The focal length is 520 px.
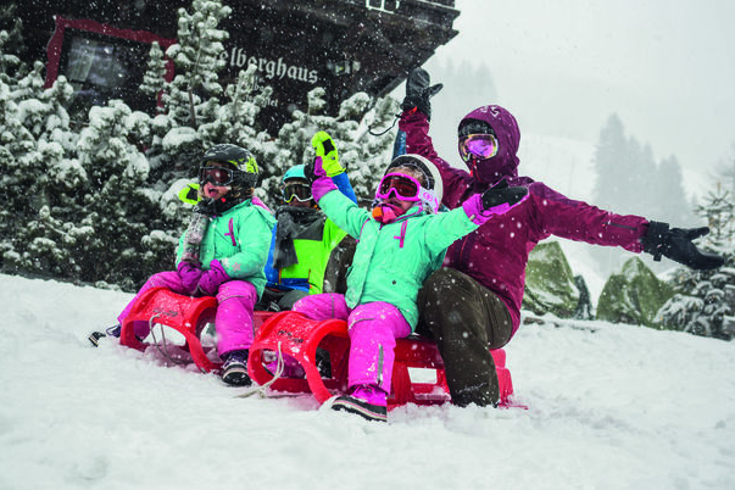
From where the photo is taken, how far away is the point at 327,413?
218 cm

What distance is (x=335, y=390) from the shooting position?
297 cm

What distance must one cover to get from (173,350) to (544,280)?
8716mm

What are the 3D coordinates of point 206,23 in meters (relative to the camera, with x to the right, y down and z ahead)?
(-2.06, -2.83, 6.73)

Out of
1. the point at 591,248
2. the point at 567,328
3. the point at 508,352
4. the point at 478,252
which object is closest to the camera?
the point at 478,252

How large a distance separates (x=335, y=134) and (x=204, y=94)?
233 cm

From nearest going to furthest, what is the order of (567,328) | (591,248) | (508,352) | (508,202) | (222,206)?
(508,202) < (222,206) < (508,352) < (567,328) < (591,248)

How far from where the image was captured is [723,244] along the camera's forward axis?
40.0ft

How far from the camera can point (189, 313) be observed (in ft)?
10.2

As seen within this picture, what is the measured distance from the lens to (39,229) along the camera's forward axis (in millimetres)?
6174

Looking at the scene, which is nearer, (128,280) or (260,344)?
(260,344)

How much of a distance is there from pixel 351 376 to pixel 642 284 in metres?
11.9

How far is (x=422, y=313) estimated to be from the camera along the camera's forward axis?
2.86m

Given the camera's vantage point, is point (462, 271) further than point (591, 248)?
No

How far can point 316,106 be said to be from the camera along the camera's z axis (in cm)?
714

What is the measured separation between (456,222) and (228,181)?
1.86 metres

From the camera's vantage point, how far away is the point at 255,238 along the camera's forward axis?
362cm

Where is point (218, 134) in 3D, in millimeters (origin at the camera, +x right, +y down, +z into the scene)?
(-1869, -1385, 6581)

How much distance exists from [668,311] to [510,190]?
11066 millimetres

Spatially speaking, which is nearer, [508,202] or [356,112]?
[508,202]

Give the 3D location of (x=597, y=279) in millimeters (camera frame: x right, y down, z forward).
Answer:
(19906, 3009, 45423)

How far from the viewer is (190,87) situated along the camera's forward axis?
22.4ft

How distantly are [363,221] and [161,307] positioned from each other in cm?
136
